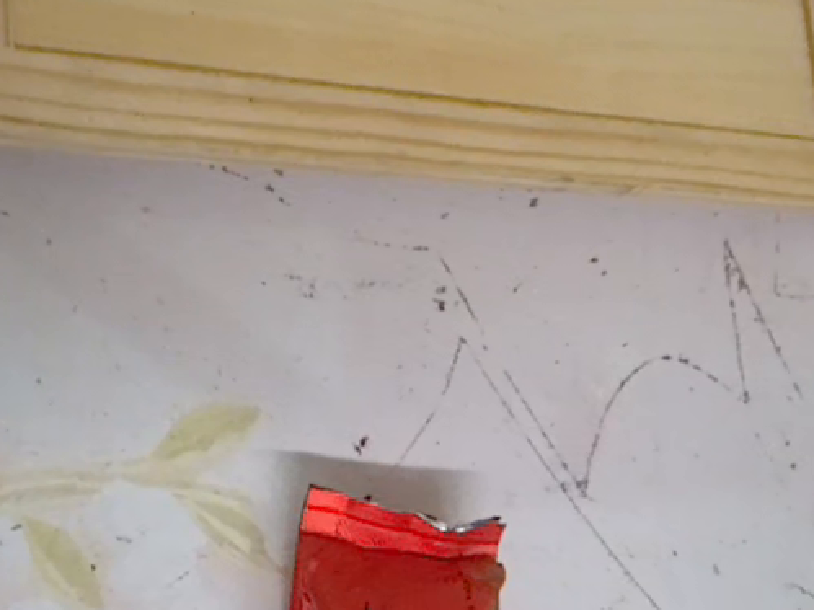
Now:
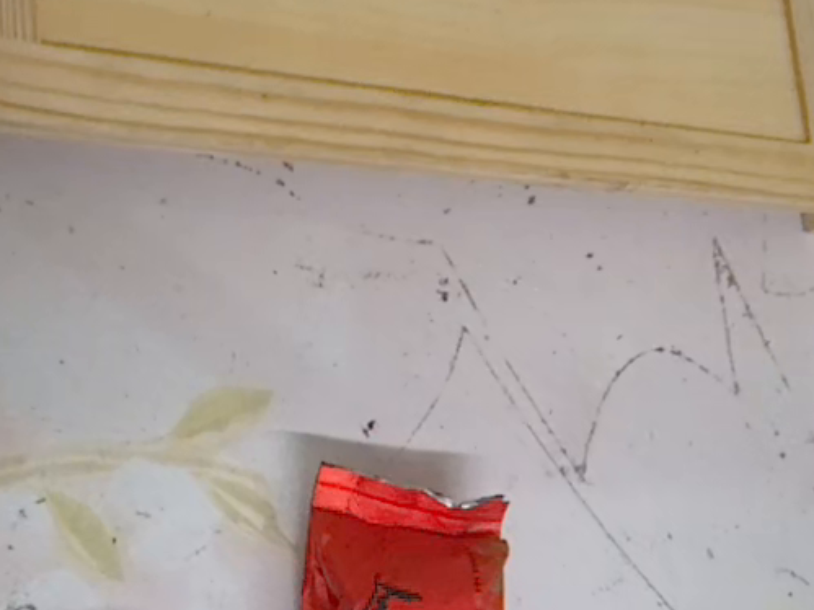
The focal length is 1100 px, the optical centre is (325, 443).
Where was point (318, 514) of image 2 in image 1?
[307, 538]
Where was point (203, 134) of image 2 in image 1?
[185, 142]
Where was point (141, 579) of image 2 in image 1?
[121, 608]
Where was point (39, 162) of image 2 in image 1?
[15, 170]
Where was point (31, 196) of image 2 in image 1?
[7, 206]
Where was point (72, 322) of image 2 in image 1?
[49, 338]
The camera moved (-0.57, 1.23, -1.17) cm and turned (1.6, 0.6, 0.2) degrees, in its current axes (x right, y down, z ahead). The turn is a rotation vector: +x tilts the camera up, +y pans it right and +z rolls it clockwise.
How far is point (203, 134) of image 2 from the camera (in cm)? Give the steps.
In image 1: (185, 142)
Lens distortion: small, but non-square pixels can throw off triangulation
Depth ≈ 27.5 cm
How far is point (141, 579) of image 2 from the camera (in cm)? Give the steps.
In image 1: (121, 608)
Lens distortion: small, but non-square pixels can throw off triangulation
Depth ≈ 27.4 cm
